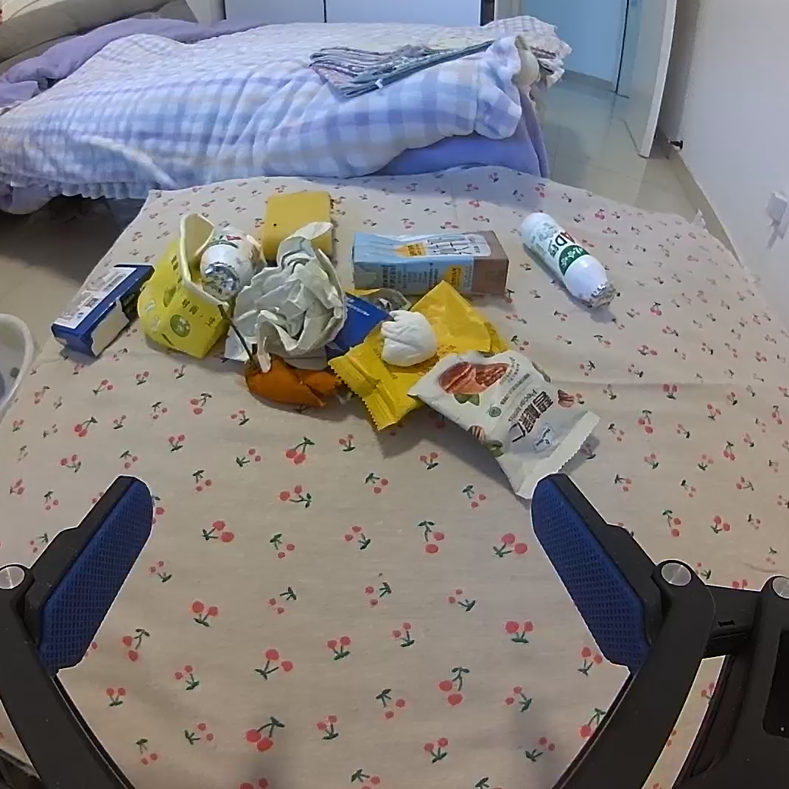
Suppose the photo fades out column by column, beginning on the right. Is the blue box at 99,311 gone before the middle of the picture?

No

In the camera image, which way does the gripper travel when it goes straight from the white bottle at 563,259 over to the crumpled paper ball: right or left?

Left

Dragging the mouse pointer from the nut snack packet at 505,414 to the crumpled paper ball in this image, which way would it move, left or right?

Left

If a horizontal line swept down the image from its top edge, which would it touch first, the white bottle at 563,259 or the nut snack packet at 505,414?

The white bottle

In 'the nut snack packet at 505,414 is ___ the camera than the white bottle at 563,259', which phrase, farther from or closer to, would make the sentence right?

Closer to

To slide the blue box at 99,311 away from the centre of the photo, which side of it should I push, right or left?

Right

